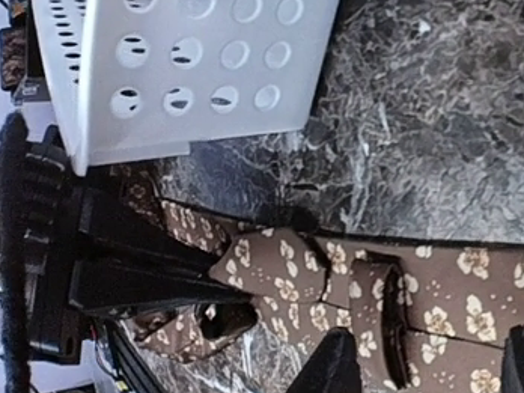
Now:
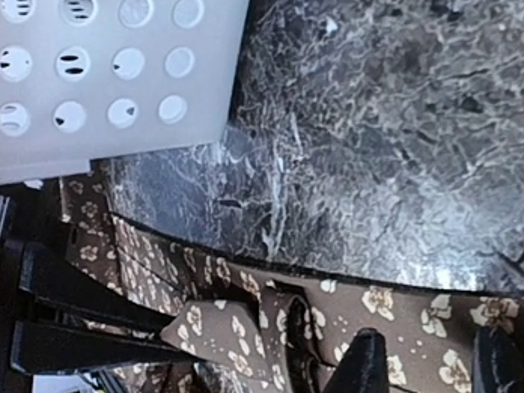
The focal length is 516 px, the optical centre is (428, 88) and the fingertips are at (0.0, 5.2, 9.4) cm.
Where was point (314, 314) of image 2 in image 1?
[407, 280]
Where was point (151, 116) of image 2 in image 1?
[248, 103]
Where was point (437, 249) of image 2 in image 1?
[520, 215]
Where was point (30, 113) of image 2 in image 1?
[142, 98]
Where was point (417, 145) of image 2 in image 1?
[506, 128]
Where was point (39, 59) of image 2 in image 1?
[156, 48]
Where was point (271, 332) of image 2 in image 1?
[365, 300]
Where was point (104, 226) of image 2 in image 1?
[153, 207]
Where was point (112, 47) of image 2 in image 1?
[222, 39]
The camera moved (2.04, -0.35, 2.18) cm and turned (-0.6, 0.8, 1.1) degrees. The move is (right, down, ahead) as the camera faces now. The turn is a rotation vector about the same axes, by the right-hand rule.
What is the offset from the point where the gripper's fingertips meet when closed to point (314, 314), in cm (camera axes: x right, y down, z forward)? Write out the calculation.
Same point in image 1: (407, 280)
Lens distortion: too large to triangulate
Depth by eye ≈ 13.0 cm
Right of the camera ≈ -3.1 cm
Down from the camera ≈ 6.2 cm
From the fingertips = (right, down, depth) − fingertips = (-3.1, 6.2, 13.0) − (0.0, 5.2, 9.4) = (-3.1, 1.0, 3.6) cm
If I closed now, would that point be between the fingertips? no
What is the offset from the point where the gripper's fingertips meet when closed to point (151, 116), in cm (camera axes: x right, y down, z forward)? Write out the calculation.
Same point in image 1: (248, 103)
Lens distortion: too large to triangulate
Depth by eye ≈ 13.2 cm
Right of the camera ≈ -7.9 cm
Down from the camera ≈ 0.8 cm
From the fingertips = (right, down, depth) − fingertips = (-7.9, 0.8, 13.2) − (0.0, 5.2, 9.4) = (-7.9, -4.4, 3.8) cm
If I closed now, would that point be between the fingertips? no
